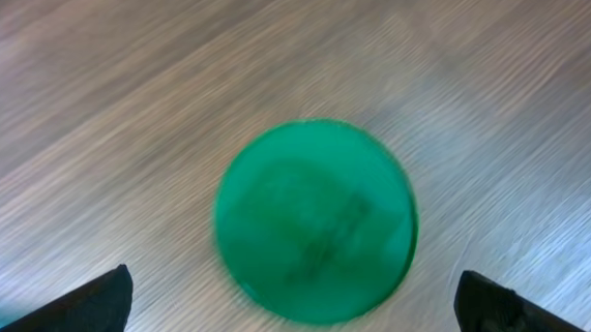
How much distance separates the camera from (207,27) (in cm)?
20.4

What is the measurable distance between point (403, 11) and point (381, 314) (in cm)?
19.0

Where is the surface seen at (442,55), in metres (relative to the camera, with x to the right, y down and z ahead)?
(0.096, -0.073, 0.219)

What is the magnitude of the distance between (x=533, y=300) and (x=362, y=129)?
14.1 cm

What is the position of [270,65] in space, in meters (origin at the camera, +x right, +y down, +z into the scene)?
(-0.015, -0.061, 0.204)

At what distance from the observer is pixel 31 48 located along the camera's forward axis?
7.45 inches

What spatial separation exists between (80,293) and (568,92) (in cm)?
28.8

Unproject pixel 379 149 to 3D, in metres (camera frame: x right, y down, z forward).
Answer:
(0.050, -0.010, 0.202)

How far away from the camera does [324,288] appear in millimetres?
184

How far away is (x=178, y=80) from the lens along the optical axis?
7.71 inches

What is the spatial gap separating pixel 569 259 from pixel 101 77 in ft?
0.980

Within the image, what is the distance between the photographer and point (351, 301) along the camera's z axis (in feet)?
0.605

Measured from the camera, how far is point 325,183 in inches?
7.63

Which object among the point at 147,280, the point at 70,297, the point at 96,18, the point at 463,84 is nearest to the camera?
the point at 70,297

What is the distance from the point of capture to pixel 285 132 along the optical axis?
0.197 m

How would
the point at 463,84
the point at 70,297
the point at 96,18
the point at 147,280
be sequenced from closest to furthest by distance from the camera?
the point at 70,297 < the point at 147,280 < the point at 96,18 < the point at 463,84

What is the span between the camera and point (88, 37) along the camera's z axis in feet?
0.636

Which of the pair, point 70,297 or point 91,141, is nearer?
point 70,297

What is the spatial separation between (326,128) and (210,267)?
102mm

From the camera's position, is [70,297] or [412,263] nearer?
[70,297]

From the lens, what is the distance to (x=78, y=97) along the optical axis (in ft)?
0.615

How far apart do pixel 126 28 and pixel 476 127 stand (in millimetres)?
223
